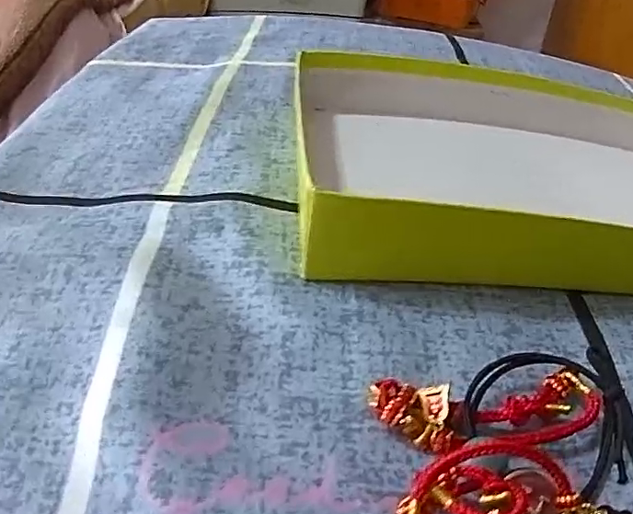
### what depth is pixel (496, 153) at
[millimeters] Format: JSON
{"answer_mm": 276}

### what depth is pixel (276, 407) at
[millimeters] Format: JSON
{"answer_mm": 148}

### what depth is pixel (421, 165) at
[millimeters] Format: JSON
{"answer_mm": 257}

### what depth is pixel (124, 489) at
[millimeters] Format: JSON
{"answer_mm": 123}

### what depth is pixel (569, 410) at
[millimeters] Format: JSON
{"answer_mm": 148}

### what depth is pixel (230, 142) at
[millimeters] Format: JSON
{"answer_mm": 262}

